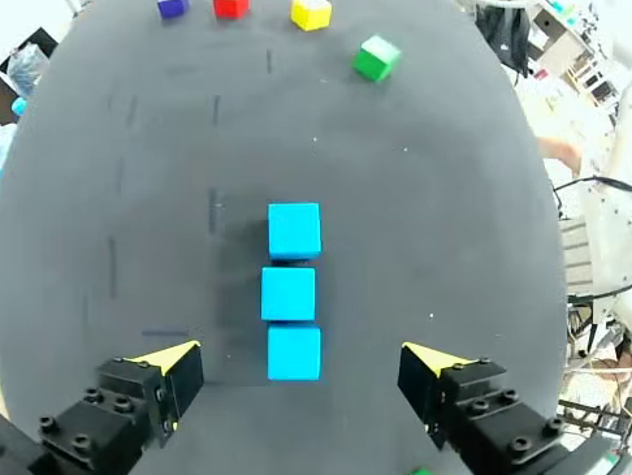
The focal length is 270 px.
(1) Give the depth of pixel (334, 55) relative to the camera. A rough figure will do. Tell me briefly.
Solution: 231 mm, roughly.
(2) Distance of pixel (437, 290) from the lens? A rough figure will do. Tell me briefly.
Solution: I'd estimate 196 mm.
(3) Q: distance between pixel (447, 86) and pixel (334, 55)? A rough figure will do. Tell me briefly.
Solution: Around 130 mm.
